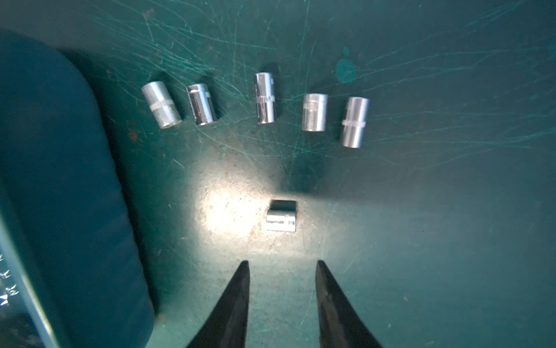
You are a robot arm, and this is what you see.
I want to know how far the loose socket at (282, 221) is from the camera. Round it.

about 13cm

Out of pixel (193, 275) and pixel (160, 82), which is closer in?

pixel (160, 82)

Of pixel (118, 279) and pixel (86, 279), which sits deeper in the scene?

pixel (118, 279)

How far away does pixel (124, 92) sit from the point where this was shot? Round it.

about 12cm

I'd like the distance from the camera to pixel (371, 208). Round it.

about 13cm

